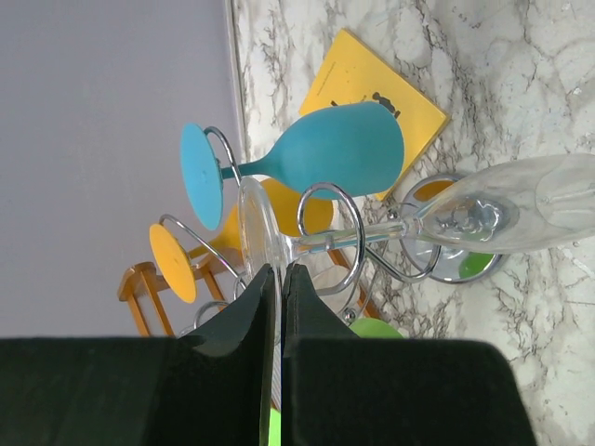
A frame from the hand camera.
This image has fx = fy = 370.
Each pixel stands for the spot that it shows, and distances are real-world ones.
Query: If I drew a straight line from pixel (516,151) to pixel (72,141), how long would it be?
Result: 63.3 centimetres.
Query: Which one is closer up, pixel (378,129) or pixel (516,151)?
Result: Pixel (378,129).
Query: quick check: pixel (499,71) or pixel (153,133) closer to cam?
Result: Pixel (499,71).
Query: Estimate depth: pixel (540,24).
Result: 37.1 centimetres.
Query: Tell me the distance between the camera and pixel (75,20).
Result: 56.7 centimetres.
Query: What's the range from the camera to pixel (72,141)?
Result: 57.6 centimetres.
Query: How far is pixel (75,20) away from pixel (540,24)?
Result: 64.2 centimetres.
